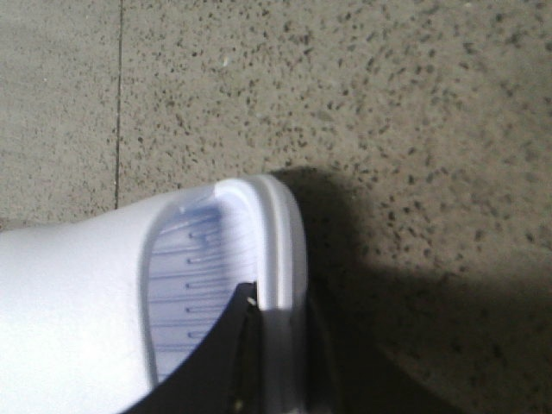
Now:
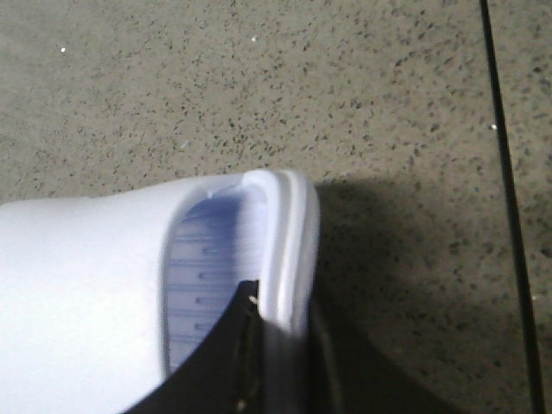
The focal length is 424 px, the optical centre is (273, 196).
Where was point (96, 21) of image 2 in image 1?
out of view
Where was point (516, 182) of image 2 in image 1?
hidden
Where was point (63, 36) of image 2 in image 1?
out of view
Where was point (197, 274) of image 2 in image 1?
moved
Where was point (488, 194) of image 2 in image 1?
hidden
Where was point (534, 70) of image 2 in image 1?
hidden
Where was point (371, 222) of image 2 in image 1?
hidden
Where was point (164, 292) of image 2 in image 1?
moved
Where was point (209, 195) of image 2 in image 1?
moved
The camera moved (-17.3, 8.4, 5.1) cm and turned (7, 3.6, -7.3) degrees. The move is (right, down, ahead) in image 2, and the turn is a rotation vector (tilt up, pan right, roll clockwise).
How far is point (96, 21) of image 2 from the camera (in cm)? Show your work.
In image 1: out of view, so can't triangulate
Depth by eye ≈ 34.2 cm
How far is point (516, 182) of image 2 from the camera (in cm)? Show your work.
In image 1: hidden, so can't triangulate
Depth by eye ≈ 13.4 cm
